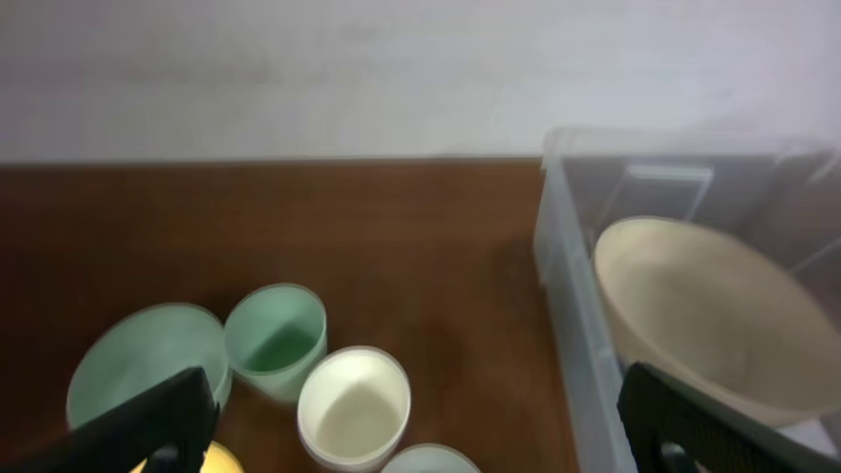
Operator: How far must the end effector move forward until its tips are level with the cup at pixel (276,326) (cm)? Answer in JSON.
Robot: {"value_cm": 23}
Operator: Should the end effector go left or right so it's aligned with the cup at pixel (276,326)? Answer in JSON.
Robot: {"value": "left"}
